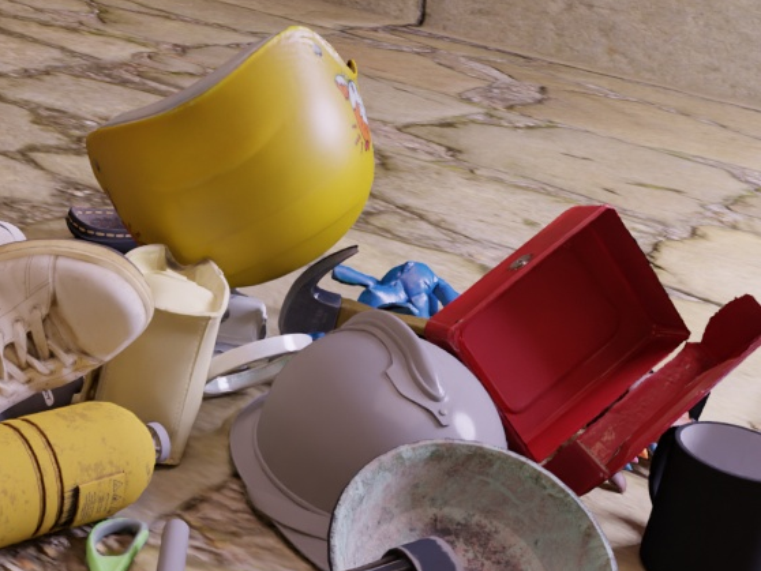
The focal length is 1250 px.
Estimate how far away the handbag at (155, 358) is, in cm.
84.0
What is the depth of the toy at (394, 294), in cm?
106.6
